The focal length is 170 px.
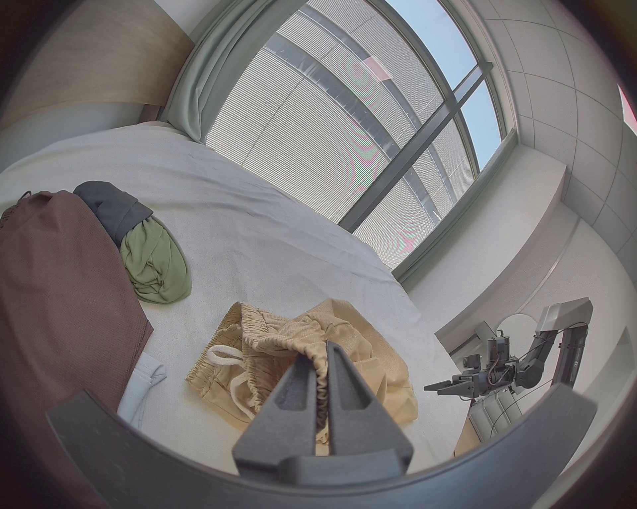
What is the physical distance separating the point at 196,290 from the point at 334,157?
1267 millimetres

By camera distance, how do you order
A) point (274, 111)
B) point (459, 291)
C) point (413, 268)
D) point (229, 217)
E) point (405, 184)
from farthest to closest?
point (413, 268), point (459, 291), point (405, 184), point (274, 111), point (229, 217)

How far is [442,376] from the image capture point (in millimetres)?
523

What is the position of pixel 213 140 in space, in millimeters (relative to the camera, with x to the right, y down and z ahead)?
(-640, -697, 823)

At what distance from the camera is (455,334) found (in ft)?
6.03

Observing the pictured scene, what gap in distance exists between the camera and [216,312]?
0.23 meters

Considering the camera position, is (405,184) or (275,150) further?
(405,184)

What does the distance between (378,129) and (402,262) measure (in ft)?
4.77

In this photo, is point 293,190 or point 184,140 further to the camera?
point 293,190

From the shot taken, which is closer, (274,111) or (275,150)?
(274,111)

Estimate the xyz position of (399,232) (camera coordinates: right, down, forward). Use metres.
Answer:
(0.866, -0.245, 1.717)

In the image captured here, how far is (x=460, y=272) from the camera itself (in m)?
1.57

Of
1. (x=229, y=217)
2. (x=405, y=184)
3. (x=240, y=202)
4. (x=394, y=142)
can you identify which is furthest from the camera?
(x=405, y=184)

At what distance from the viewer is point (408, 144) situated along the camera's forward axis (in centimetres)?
124.6

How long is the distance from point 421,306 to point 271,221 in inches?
77.04

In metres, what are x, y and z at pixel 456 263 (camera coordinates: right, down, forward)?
(1.567, 0.093, 1.630)

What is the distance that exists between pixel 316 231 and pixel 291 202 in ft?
0.91

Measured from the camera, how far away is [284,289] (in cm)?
37.7

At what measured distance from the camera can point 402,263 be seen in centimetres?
192.2

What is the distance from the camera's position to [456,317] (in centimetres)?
150.8

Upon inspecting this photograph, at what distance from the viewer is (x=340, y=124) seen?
1.03m

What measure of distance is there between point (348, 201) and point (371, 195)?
0.21 metres

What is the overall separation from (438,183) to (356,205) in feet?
3.12
